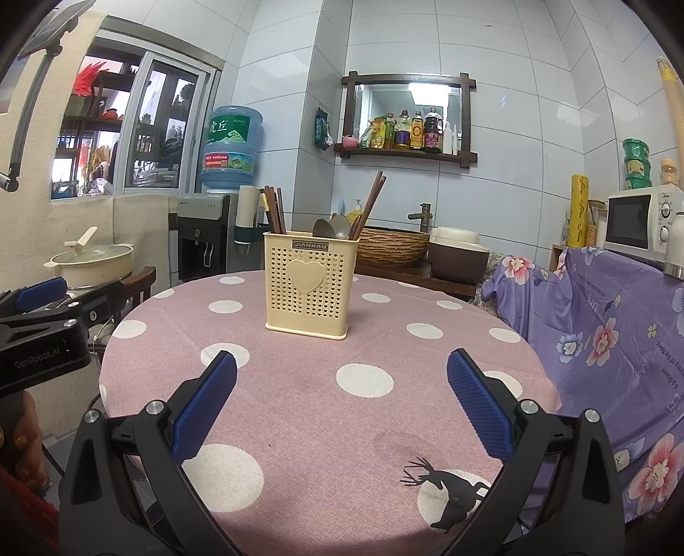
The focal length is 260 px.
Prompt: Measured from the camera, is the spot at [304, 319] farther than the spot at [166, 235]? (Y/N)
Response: N.

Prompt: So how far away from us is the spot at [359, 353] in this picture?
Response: 36.5cm.

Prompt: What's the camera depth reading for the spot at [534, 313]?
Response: 71.3cm.

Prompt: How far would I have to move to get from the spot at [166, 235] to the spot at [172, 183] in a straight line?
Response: 27.1cm.

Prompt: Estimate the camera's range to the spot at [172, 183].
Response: 104.0cm.

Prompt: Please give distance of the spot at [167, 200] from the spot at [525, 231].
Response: 176.8cm.

